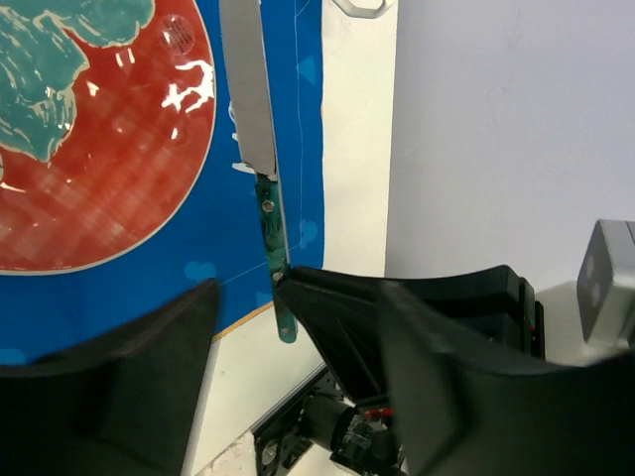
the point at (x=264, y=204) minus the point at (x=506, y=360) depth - 0.122 m
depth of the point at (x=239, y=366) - 0.407 m
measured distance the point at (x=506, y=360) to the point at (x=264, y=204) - 0.142 m
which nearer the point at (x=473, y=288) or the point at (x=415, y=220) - the point at (x=473, y=288)
